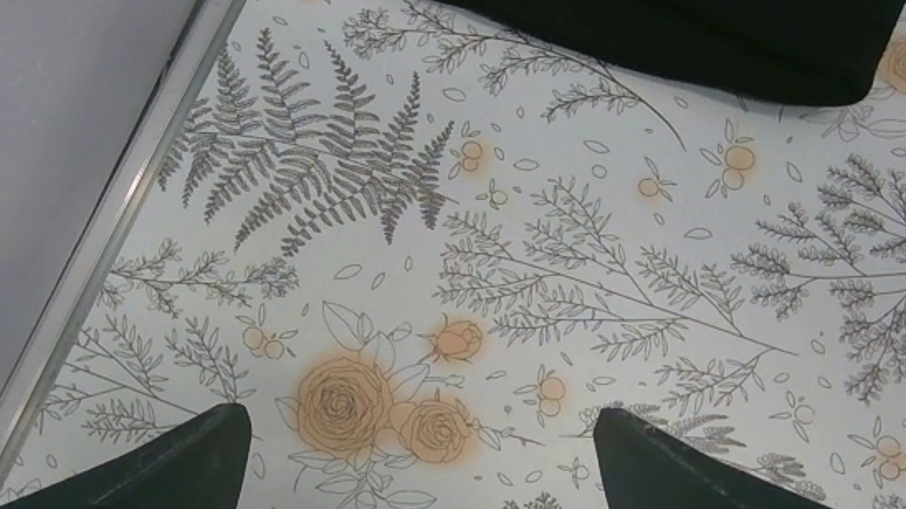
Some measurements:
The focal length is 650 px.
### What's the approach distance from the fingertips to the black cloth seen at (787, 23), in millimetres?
around 191 millimetres

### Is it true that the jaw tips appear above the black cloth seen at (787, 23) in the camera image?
no

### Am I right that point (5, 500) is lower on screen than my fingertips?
yes

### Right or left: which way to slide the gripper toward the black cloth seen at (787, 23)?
right

